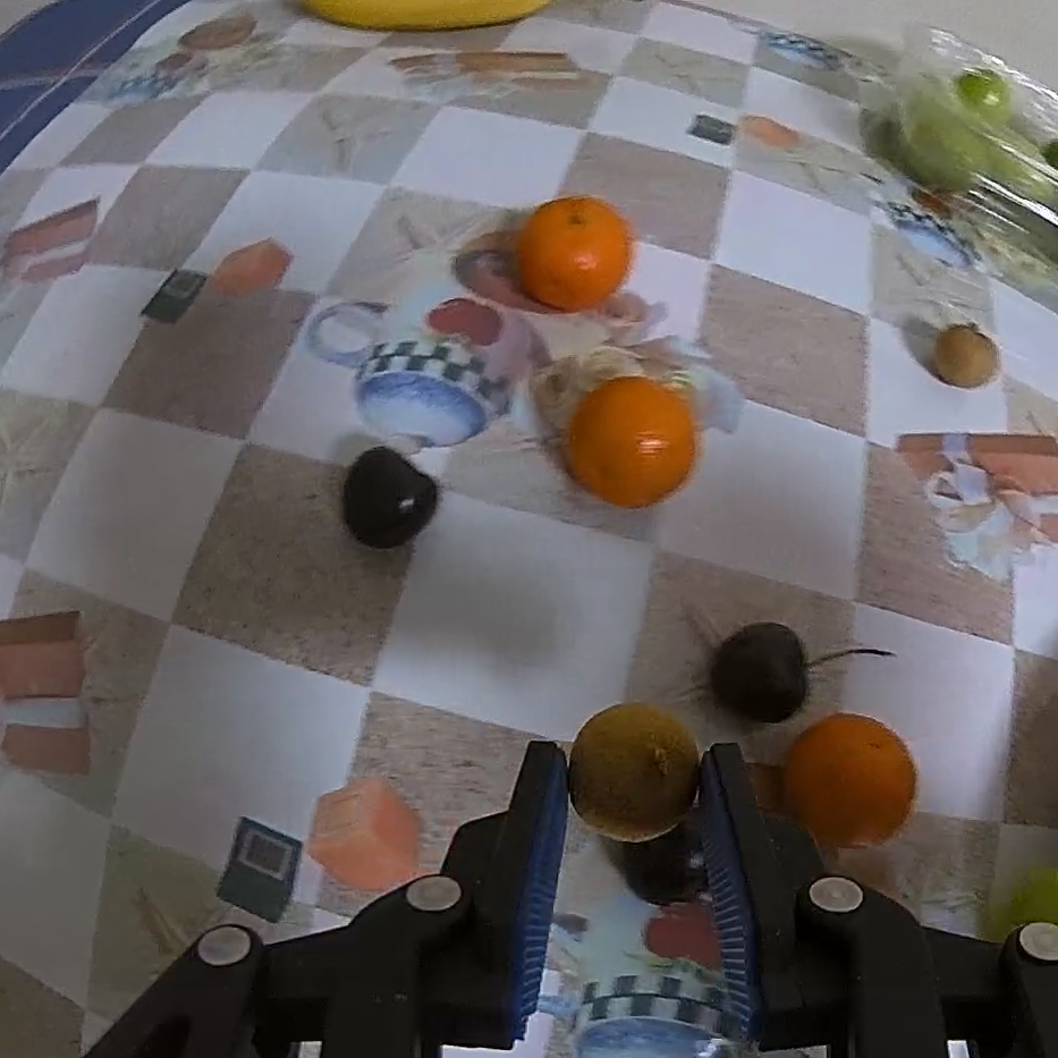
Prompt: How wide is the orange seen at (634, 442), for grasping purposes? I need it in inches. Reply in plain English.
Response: The orange seen at (634, 442) has a width of 1.4 inches.

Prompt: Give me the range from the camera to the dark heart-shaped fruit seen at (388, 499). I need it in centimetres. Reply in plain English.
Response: The estimated depth of the dark heart-shaped fruit seen at (388, 499) from the camera is 17.7 centimetres.

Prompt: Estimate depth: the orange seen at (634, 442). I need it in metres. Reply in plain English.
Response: The depth of the orange seen at (634, 442) is 0.183 metres.

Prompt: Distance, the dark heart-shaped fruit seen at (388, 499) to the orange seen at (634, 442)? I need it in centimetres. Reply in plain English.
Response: The direct distance between the dark heart-shaped fruit seen at (388, 499) and the orange seen at (634, 442) works out to 6.7 centimetres.

